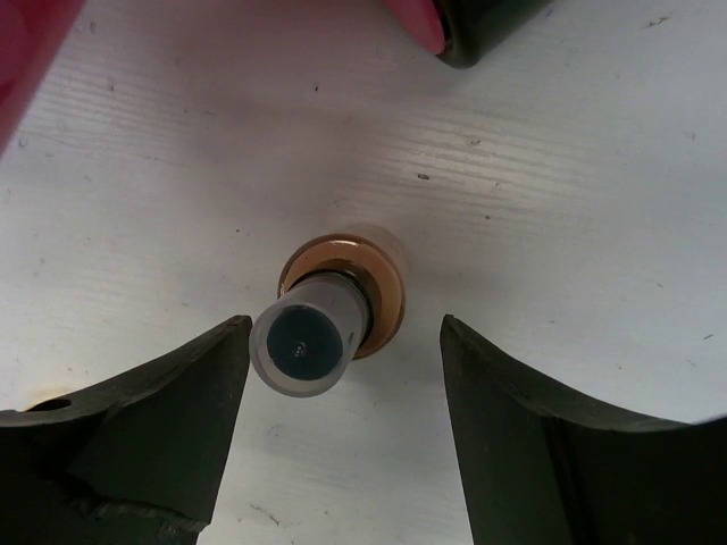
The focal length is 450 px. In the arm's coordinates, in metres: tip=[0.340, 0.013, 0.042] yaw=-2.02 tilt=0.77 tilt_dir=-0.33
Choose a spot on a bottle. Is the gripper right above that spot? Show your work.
Bottle: pixel (329, 324)
Going straight down, the gripper lands at: (345, 328)
Gap right in the image: about 0.007 m, ignoring height (the point only appears left of the landing spot because of the viewpoint)
Gap up in the image: about 0.017 m
Image right, in the arm's axes = (cos(yaw), sin(yaw)) = (cos(-2.02), sin(-2.02)) = (-0.434, -0.901)
Image up, in the arm's axes = (-sin(yaw), cos(yaw)) = (0.901, -0.434)
Move = gap right * image right + gap up * image up = 0.007 * (-0.434, -0.901) + 0.017 * (0.901, -0.434) = (0.012, -0.014) m
Target = tip + move = (0.340, 0.013) + (0.012, -0.014) = (0.352, -0.001) m
Distance to move = sqrt(0.012^2 + (-0.014)^2) = 0.018 m
Lined up (within 0.02 m)? 0.018 < 0.02, so yes
